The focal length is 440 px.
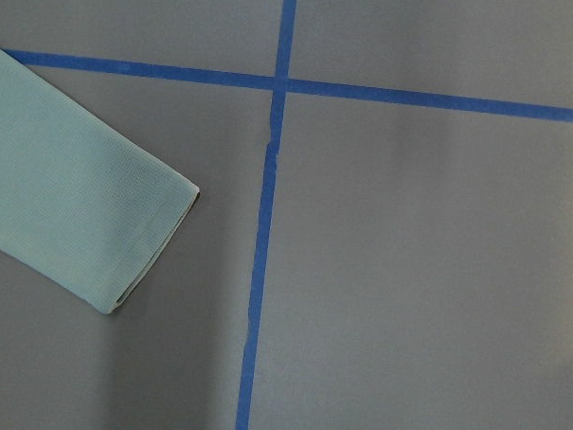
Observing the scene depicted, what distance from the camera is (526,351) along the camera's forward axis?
0.35 meters

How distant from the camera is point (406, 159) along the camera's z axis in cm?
33.9

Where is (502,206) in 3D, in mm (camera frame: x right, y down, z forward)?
(168, -7, 340)

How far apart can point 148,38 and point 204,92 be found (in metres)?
0.06

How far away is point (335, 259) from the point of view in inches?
13.55

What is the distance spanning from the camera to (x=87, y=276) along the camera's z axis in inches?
13.64

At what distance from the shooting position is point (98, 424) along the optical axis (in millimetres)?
354

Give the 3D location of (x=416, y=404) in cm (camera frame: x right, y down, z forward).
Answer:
(10.3, 15.1, 34.9)

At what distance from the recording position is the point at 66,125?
340mm

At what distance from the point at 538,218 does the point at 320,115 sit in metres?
0.19

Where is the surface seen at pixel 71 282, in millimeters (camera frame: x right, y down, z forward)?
(-171, 54, 347)

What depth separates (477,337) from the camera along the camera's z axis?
347 mm

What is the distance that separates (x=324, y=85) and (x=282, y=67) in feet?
0.11

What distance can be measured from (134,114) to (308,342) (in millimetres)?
225

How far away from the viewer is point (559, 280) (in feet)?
1.12

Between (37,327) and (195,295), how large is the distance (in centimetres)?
13.0

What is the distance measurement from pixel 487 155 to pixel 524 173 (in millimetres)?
32

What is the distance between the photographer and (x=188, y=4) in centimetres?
33.4
